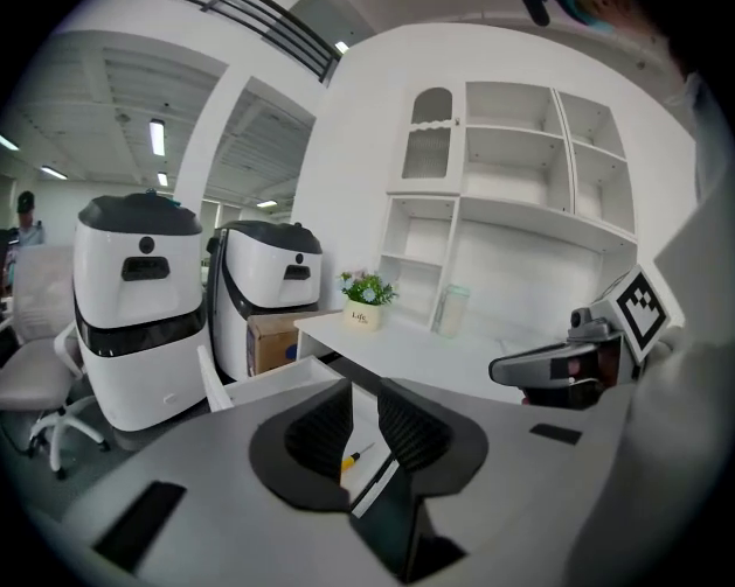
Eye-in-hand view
1. Find the distance between the spot at pixel 403,392 and the camera.
(a) 5.4 centimetres
(b) 8.6 centimetres
(c) 13.8 centimetres
(d) 22.1 centimetres
(b) 8.6 centimetres
2. Measure how far the spot at pixel 403,392 and the spot at pixel 484,173 are from each other.
(a) 387.9 centimetres
(b) 764.2 centimetres
(c) 196.9 centimetres
(d) 100.0 centimetres
(d) 100.0 centimetres
3. Which has more distance from the camera: the spot at pixel 323,277 or the spot at pixel 431,360?
(a) the spot at pixel 323,277
(b) the spot at pixel 431,360
(a) the spot at pixel 323,277
